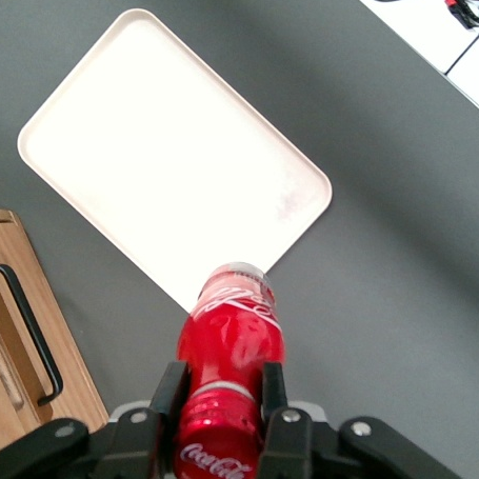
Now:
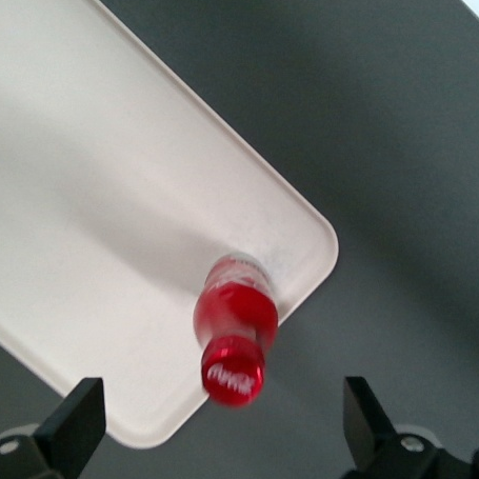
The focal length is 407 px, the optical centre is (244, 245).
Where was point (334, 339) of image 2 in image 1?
[331, 252]
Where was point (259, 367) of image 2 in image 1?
moved
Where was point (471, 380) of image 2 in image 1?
[424, 282]
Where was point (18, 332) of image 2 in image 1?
[132, 246]
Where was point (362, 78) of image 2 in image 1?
[345, 87]
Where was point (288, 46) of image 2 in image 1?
[299, 69]
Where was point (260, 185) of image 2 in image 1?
[283, 153]
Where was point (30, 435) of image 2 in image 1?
on the gripper
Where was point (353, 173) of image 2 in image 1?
[340, 145]
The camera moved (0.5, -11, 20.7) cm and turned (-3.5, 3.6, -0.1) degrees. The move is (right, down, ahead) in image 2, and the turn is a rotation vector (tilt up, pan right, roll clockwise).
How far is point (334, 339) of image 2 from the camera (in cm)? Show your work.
Same point in image 1: (331, 252)
Lens distortion: small
Without the rotation = (331, 252) rotated by (3.5, -3.6, 0.1) degrees = (305, 227)
Shift in y = 227 − 339 = -112 px
Pixels from centre = 227 − 245 = -18 px
Depth = (focal length × move down − pixels from centre × move ahead) ÷ shift = (407 × (-11) − (-18) × 20.7) ÷ (-112) = (-4477 − (-372.6)) ÷ (-112) = -4104.4 ÷ (-112) = 36.6 cm
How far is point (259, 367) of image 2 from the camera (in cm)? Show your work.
Same point in image 1: it moved, so can't triangulate
Depth ≈ 17.6 cm
